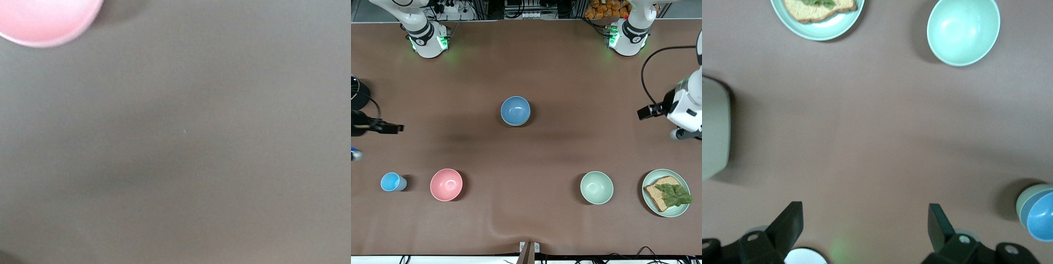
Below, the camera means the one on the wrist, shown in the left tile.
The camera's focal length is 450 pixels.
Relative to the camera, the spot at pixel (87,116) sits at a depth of 19.0 inches.
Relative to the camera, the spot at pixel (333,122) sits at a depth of 17.5 inches.
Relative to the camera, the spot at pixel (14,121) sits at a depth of 19.5 inches.
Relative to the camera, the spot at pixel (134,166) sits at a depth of 19.5 inches.
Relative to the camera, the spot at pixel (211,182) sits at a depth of 19.2 inches.
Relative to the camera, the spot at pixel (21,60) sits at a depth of 18.5 inches.
